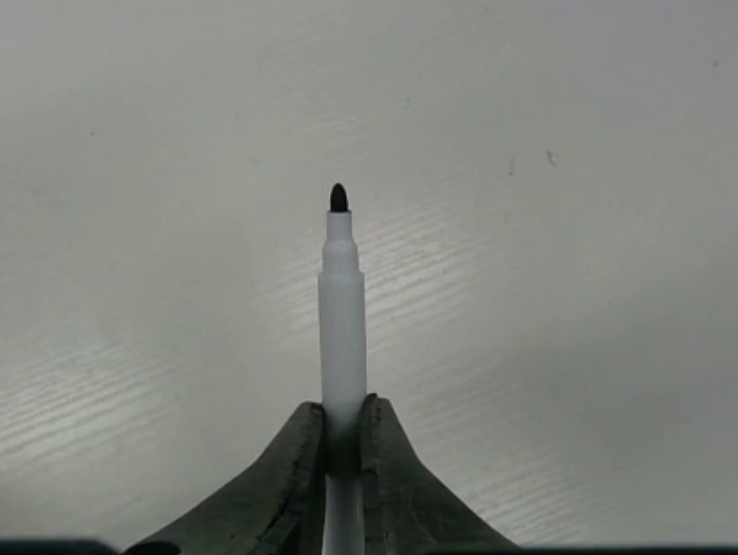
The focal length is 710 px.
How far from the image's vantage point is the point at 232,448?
0.250m

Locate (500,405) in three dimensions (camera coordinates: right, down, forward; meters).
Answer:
(0.049, 0.048, 0.263)

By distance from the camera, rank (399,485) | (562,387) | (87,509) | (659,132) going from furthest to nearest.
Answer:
(659,132) > (562,387) > (87,509) > (399,485)

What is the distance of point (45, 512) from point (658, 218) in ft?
0.833

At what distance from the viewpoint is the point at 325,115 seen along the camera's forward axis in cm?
27.5

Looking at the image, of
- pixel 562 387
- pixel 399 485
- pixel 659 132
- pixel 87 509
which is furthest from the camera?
pixel 659 132

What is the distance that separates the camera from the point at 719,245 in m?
0.285

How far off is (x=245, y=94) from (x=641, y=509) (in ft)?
0.713

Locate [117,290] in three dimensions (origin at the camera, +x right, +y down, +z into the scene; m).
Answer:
(-0.090, 0.005, 0.255)

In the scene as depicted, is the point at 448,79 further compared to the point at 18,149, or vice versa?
the point at 448,79

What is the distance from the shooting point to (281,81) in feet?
0.903

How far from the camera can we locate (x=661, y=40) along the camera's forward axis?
0.298 metres

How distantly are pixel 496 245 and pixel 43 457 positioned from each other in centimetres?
18.1

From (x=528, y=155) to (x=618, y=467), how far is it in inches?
4.94

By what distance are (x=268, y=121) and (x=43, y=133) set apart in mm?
81

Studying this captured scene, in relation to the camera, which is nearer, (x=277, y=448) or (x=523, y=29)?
(x=277, y=448)

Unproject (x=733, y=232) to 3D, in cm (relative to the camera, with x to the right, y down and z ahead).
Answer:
(14.7, -1.8, 28.7)

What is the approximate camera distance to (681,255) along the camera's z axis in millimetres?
282

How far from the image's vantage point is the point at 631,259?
0.917 ft

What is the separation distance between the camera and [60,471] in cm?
24.2

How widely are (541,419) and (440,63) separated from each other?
0.143m

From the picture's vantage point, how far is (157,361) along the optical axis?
0.252 metres
